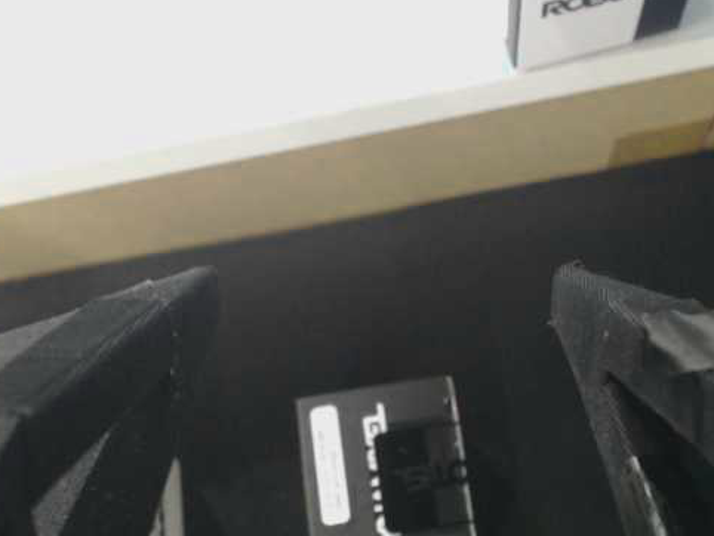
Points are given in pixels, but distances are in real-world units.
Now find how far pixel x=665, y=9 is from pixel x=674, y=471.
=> 16.4 cm
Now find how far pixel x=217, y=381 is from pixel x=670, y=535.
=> 24.5 cm
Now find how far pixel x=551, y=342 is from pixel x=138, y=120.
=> 16.2 cm
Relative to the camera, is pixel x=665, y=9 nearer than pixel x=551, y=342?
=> yes
